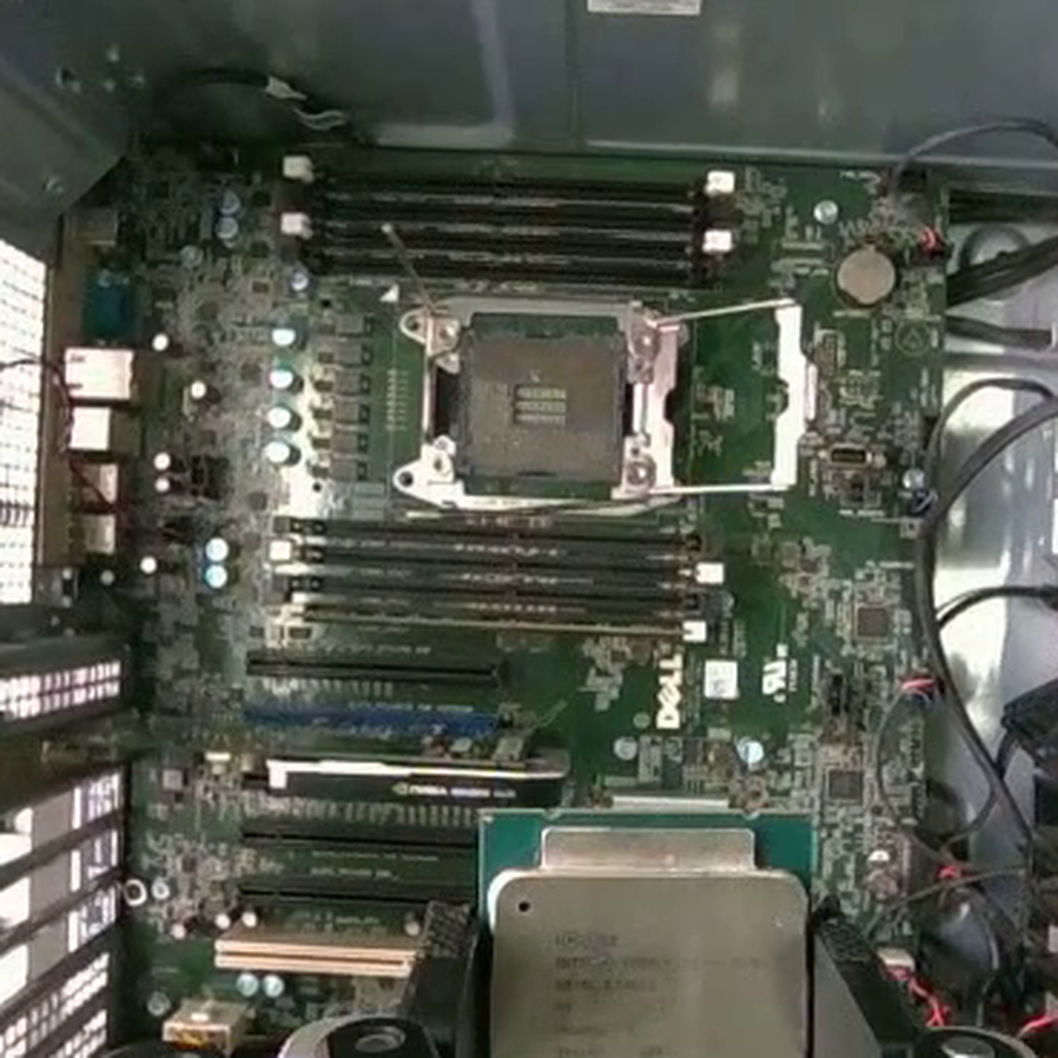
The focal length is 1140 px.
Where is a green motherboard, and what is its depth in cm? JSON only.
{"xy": [420, 600], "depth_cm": 40.7}
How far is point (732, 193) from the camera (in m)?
0.40
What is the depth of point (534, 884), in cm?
15.2
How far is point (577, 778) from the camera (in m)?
0.41
